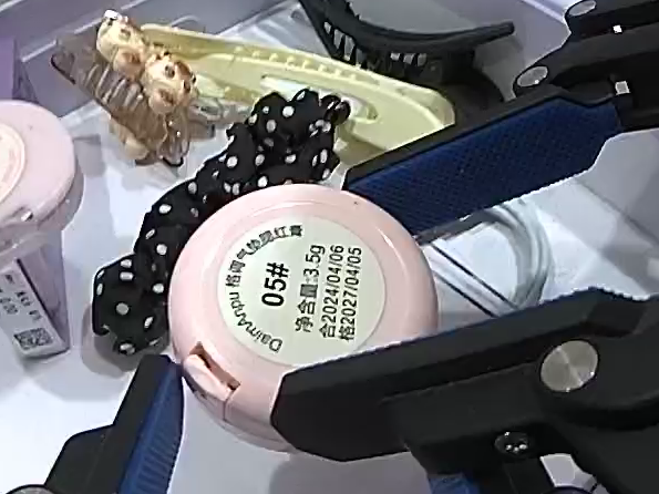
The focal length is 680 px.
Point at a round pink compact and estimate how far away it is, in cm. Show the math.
Pixel: (292, 278)
Opposite edges: (188, 380), (392, 218)
Apparent span = sqrt((392 - 188)^2 + (380 - 218)^2) = 260 px
Real span ≈ 4.7 cm
Distance from the camera = focal length * real span / apparent span = 680 * 4.7 / 260 = 12.3 cm
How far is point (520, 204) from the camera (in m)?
0.20
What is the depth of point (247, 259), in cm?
11.9
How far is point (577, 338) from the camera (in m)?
0.07
